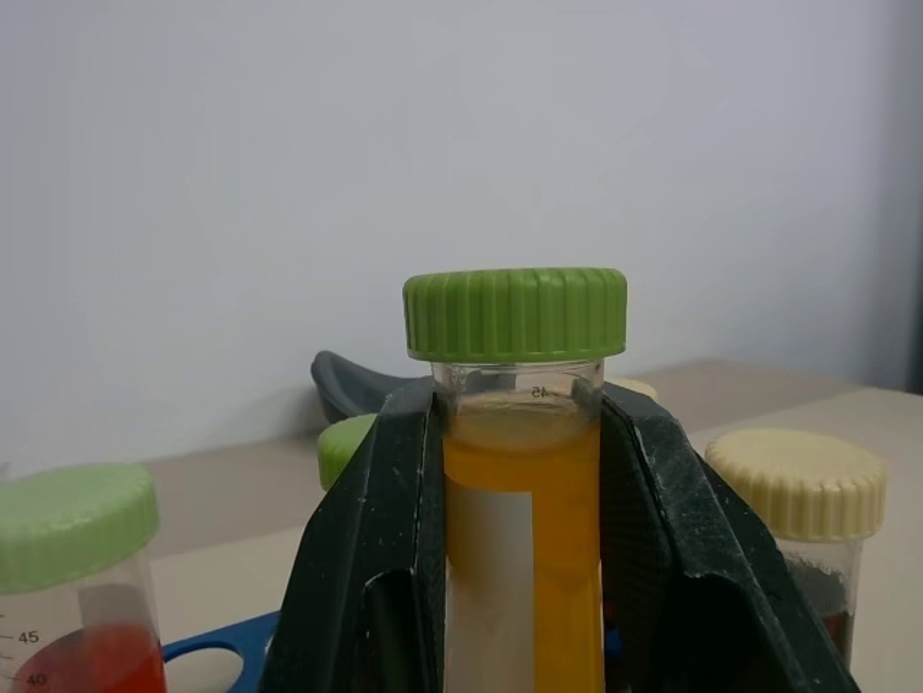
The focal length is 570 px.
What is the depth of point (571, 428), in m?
0.079
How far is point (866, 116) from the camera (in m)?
0.845
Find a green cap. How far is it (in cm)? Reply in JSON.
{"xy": [542, 314], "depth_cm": 7.2}
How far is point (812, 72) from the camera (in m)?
0.802
